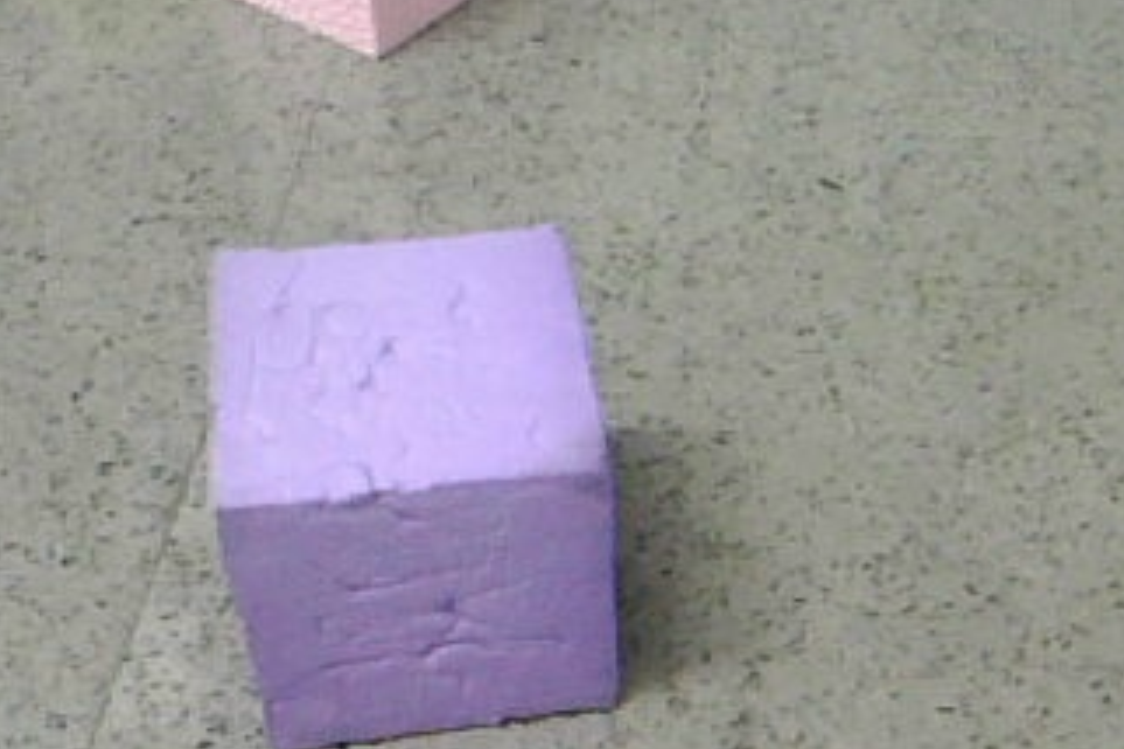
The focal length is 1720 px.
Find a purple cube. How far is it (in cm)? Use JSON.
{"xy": [411, 439], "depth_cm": 25.7}
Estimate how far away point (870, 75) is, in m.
0.43
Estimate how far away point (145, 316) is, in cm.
36.7
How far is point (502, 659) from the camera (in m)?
0.28
